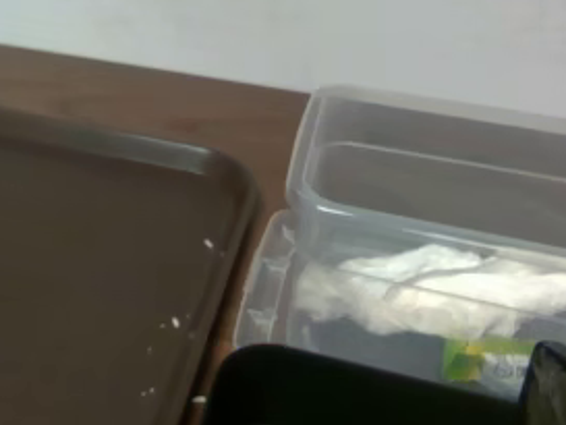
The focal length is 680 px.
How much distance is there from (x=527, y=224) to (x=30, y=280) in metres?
0.278

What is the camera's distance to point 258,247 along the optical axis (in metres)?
0.402

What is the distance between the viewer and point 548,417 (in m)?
0.097

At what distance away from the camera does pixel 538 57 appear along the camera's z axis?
0.580 metres

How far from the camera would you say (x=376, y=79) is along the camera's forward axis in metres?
0.605

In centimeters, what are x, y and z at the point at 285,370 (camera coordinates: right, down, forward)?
(0.0, 6.6, 29.3)

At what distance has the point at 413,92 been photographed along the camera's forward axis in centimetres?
60.8

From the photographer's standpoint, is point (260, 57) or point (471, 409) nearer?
point (471, 409)

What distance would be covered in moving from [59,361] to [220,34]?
37.0cm

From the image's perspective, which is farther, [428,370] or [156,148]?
[156,148]

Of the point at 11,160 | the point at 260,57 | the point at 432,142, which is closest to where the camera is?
the point at 432,142

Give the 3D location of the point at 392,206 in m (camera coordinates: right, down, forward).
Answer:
(0.062, -0.004, 0.406)

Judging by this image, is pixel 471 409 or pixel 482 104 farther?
pixel 482 104

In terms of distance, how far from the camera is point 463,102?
0.606 meters

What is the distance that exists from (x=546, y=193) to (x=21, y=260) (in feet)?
0.965

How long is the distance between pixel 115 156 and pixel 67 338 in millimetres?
182

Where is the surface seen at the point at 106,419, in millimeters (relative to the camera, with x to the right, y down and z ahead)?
(-77, 91, 295)

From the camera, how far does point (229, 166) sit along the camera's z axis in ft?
1.549

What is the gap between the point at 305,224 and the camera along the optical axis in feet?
0.965

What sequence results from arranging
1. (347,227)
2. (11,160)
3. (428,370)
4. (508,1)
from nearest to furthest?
(347,227) < (428,370) < (11,160) < (508,1)

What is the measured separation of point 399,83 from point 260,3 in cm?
14.1

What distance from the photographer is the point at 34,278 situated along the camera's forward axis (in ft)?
1.179

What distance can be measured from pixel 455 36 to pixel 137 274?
1.156 feet
